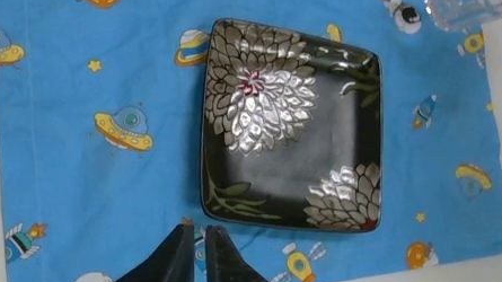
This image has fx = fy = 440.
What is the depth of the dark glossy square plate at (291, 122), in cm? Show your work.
Actual size: about 19.2 cm
Edge pixels: (288, 226), (299, 34)
Size in pixels = sqrt((299 - 288)^2 + (226 - 34)^2) = 192 px
Distance = focal length * actual size / size in pixels = 440 * 19.2 / 192 = 44.0 cm
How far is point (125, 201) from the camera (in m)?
0.391
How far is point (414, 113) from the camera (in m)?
0.499
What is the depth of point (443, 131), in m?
0.510
